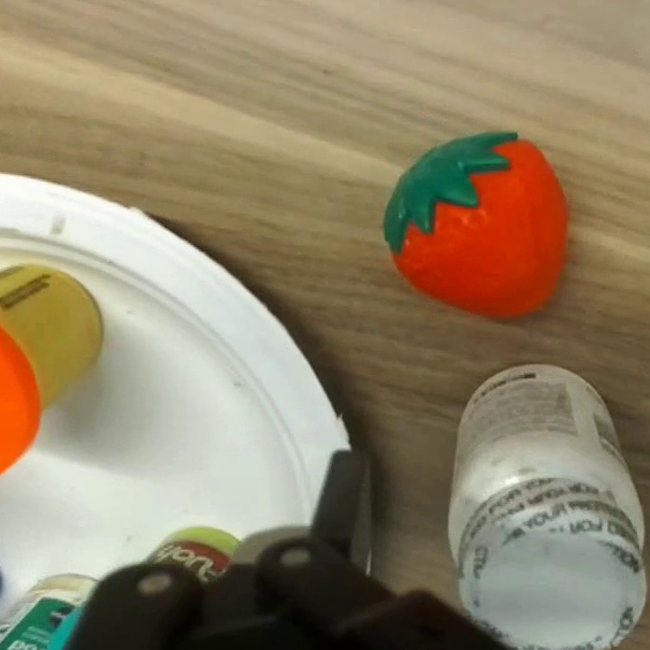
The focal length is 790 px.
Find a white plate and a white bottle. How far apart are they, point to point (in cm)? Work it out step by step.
White plate: at (189, 439), depth ~ 25.3 cm
White bottle: at (547, 520), depth ~ 16.1 cm
Difference in the image plane ~ 10.2 cm
Depth difference = 25.3 - 16.1 = 9.2 cm
Total distance = sqrt(difference in the image plane**2 + depth difference**2) = sqrt(10.2**2 + 9.2**2) = 13.7 cm
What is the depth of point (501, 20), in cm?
20.6
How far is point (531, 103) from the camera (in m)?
0.212
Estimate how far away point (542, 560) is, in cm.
16.3
